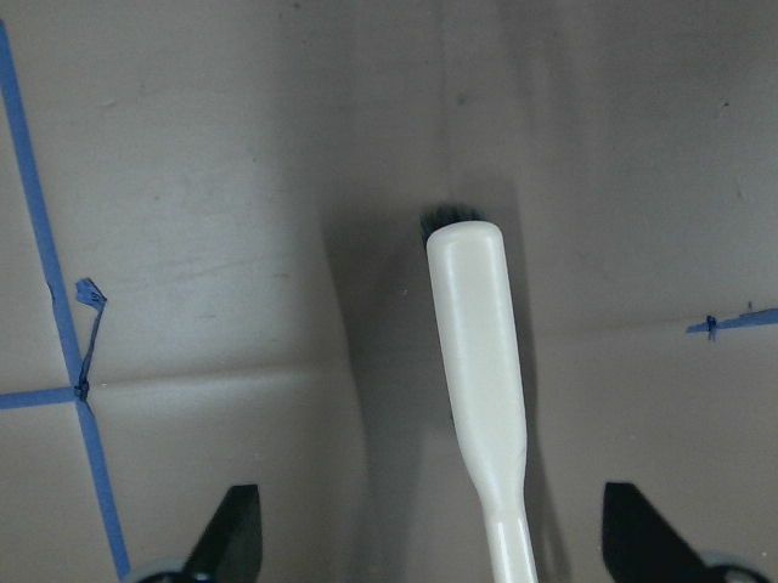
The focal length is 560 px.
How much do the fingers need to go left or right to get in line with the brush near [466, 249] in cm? Maybe 2.2 cm to the right.
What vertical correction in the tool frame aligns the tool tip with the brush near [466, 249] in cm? Nudge it 6.6 cm up.
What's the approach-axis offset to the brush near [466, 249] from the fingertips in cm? Close to 12.1 cm.
